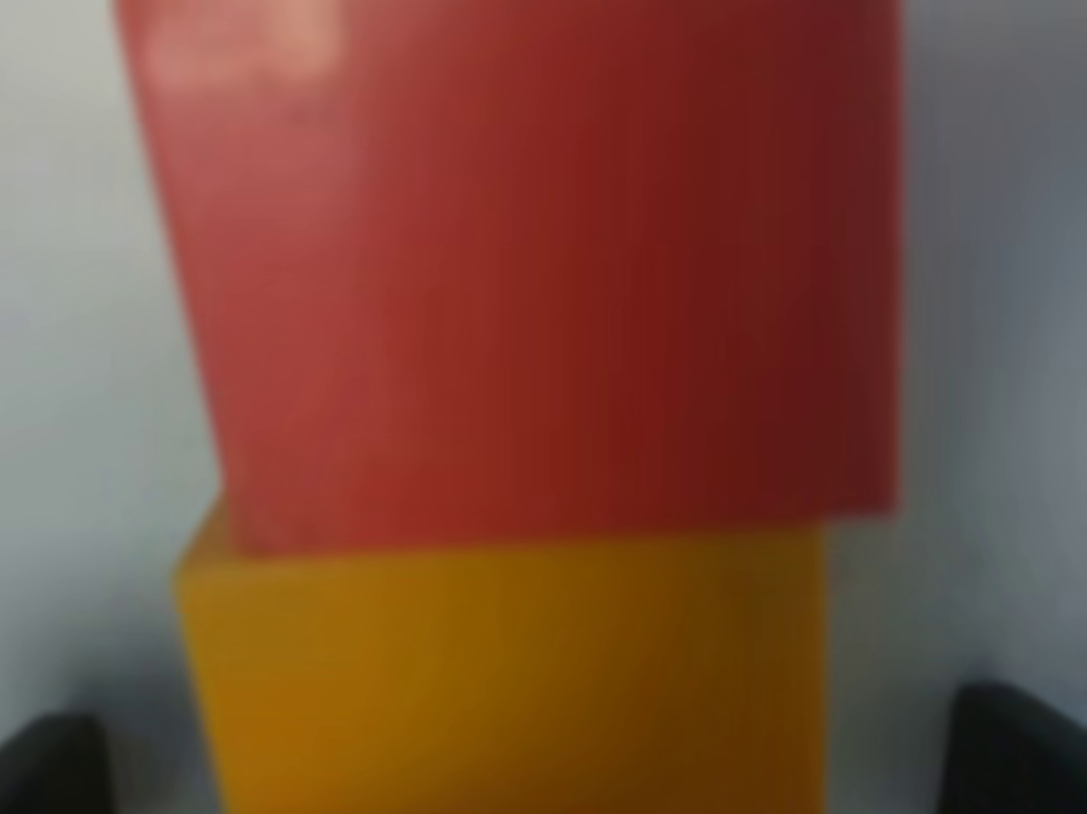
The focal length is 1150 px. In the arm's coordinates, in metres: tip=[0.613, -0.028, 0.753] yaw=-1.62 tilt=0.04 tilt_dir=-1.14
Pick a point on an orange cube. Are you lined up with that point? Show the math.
Orange cube: pixel (503, 728)
Going straight down, the gripper lands at: (514, 762)
Error right in the image ≈ -0.003 m
Error up in the image ≈ 0.021 m
Image right, in the arm's axes = (cos(yaw), sin(yaw)) = (cos(-1.62), sin(-1.62)) = (-0.049, -0.999)
Image up, in the arm's axes = (-sin(yaw), cos(yaw)) = (0.999, -0.049)
Move = error right × image right + error up × image up = -0.003 × (-0.049, -0.999) + 0.021 × (0.999, -0.049) = (0.021, 0.002) m
New position = tip + move = (0.613, -0.028) + (0.021, 0.002) = (0.634, -0.026) m
Distance to move = √(0.021² + 0.002²) = 0.021 m
Lined up (within 0.02 m)? 0.021 ≥ 0.02, so no
